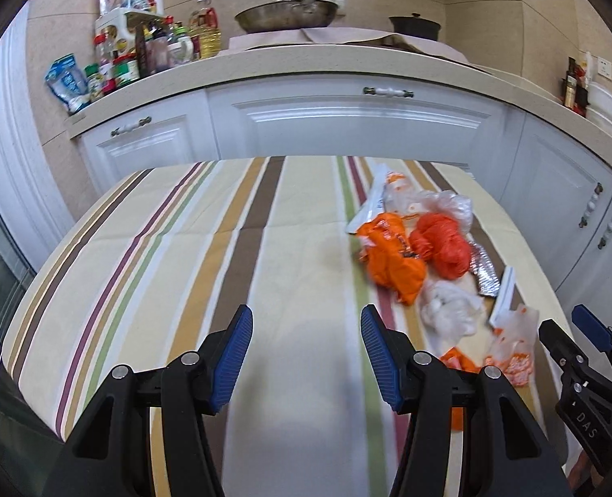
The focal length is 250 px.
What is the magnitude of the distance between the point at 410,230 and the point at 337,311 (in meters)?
0.14

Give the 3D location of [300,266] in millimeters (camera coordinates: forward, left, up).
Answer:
(246, 5, -18)

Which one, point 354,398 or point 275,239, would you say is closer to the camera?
point 354,398

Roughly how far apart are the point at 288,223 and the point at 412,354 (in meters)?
0.24

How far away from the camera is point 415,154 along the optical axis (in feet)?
1.86

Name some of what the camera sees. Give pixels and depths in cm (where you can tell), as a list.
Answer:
- orange wrapper [392, 258]: 19.0 cm
- pot [414, 24]
- striped tablecloth [185, 251]: 26.9 cm
- white crumpled tissue [448, 306]: 17.0 cm
- orange-printed clear wrapper [511, 351]
- red-orange crumpled bag [442, 244]: 20.7 cm

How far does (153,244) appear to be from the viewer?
281 millimetres

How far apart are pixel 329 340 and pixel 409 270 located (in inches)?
3.33

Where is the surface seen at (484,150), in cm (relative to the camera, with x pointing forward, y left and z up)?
(55.8, -52.9, 29.2)

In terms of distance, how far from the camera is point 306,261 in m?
0.25

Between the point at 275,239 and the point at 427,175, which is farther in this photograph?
the point at 427,175

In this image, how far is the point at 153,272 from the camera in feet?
0.81

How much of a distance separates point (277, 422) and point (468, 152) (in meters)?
0.76

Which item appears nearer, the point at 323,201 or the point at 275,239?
the point at 275,239

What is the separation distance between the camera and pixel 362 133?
1.722 feet

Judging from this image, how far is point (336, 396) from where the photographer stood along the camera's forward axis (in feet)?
0.50

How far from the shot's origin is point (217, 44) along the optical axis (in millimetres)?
566

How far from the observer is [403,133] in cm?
52.9
